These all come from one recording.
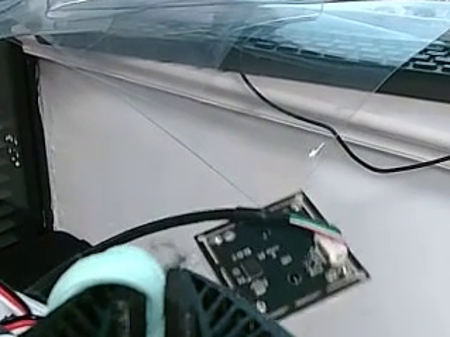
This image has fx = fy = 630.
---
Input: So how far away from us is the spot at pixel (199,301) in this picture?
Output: 123 mm
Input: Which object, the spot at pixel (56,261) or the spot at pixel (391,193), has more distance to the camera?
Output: The spot at pixel (56,261)
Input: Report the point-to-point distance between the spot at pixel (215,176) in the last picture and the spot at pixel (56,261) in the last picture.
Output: 271 mm
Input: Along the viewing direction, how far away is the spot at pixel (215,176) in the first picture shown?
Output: 594 mm
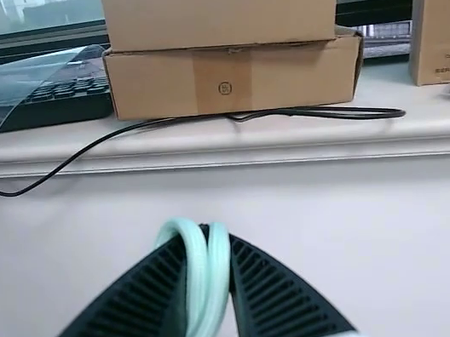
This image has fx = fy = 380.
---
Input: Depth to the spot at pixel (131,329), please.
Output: 87 mm
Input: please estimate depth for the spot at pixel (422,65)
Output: 356 mm
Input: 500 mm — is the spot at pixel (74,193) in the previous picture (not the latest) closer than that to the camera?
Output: No
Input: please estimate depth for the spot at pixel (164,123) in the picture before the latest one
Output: 602 mm
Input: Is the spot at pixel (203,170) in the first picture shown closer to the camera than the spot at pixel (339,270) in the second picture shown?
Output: No
